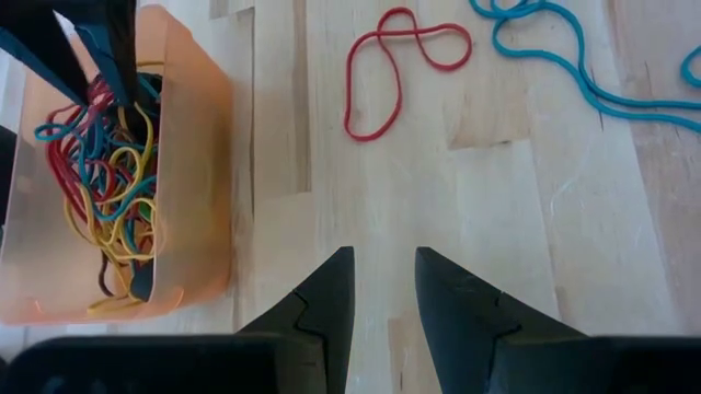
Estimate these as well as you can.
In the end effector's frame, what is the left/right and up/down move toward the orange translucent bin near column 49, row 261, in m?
0.22 m to the left, 0.07 m down.
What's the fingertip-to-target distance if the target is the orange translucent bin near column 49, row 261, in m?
About 0.26 m.
